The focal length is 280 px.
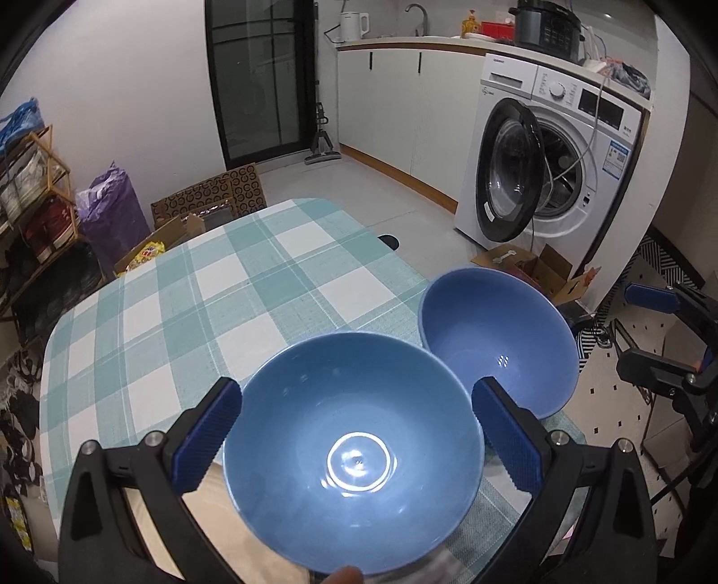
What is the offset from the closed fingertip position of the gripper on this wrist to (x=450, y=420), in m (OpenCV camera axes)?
(0.065, 0.050, 0.040)

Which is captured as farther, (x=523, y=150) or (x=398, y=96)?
(x=398, y=96)

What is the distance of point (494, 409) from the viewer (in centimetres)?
8.6

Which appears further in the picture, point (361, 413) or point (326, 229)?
point (326, 229)

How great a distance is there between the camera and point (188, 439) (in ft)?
0.204

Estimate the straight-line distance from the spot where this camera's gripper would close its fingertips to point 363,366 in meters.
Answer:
0.085

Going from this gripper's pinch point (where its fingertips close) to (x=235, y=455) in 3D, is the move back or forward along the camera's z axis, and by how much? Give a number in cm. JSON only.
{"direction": "forward", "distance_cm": 2.4}

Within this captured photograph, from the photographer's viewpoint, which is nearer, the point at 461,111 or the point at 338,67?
the point at 461,111

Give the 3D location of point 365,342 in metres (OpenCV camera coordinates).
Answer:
(0.006, 0.032, 0.202)

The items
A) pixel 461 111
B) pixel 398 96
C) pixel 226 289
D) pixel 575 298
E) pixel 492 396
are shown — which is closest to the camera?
pixel 492 396

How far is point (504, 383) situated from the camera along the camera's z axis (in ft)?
0.854

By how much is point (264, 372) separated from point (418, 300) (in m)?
0.229

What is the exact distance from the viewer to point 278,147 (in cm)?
167.6

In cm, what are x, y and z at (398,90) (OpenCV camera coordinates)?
(22.2, -111.7, 116.8)

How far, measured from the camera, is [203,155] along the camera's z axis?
90.0cm

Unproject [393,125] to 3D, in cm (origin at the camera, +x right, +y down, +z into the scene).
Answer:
(20.7, -98.5, 134.4)

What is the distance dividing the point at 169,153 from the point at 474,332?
117.9 centimetres

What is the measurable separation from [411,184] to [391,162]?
0.205m

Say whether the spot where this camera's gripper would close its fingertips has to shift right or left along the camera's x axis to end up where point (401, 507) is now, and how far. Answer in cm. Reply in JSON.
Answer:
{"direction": "right", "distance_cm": 3.3}

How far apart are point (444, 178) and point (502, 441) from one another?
1.406 meters

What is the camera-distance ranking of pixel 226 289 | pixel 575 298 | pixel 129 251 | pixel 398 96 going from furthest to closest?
pixel 398 96 → pixel 129 251 → pixel 575 298 → pixel 226 289

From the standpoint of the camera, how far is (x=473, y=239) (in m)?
1.151

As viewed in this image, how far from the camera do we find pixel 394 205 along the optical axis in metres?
1.387

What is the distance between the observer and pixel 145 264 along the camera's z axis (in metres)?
0.412

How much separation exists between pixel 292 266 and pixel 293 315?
0.094 meters

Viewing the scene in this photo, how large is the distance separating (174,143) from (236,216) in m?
0.429

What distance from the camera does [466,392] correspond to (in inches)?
6.32
